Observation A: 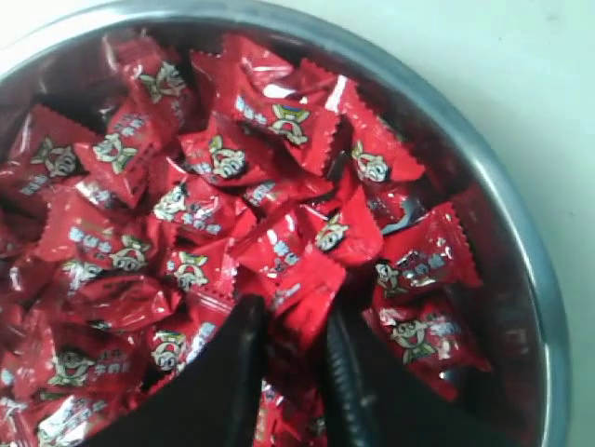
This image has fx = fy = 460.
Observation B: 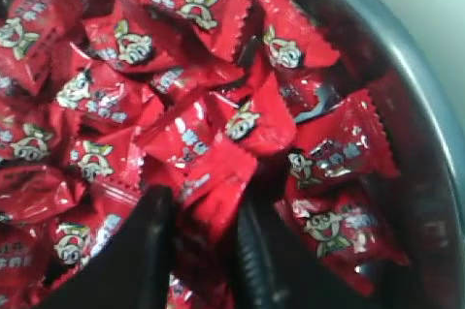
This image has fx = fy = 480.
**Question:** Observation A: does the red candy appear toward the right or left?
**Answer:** Right.

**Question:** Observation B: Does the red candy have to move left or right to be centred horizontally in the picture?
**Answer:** Left.

